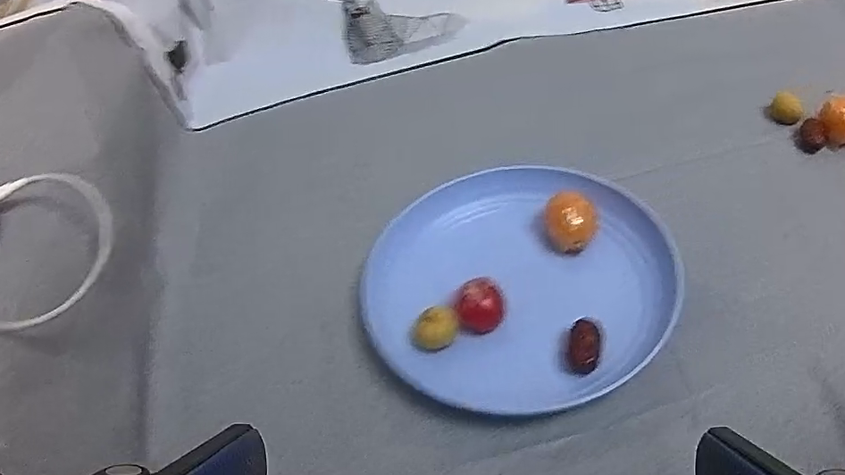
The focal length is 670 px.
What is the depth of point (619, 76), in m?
0.573
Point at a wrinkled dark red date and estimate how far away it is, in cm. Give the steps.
Location: (586, 338)
Endpoints: (581, 374), (585, 319)
Size in the image = √((585 - 581)² + (374 - 319)²) = 55 px
True size ≈ 3.2 cm
Distance from the camera = focal length × true size / size in the image = 670 × 3.2 / 55 = 39.0 cm
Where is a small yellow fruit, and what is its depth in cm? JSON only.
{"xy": [784, 109], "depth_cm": 50.7}
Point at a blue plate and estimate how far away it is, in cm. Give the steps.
Location: (477, 226)
Endpoints: (361, 291), (682, 291)
Size in the image = 682 - 361 = 321 px
True size ≈ 19.9 cm
Distance from the camera = focal length × true size / size in the image = 670 × 19.9 / 321 = 41.5 cm
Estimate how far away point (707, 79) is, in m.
0.558
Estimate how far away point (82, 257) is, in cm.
33.8
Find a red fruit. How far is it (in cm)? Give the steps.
Location: (477, 302)
Endpoints: (469, 281), (491, 331)
Size in the image = √((491 - 469)² + (331 - 281)²) = 55 px
True size ≈ 3.3 cm
Distance from the camera = focal length × true size / size in the image = 670 × 3.3 / 55 = 40.2 cm
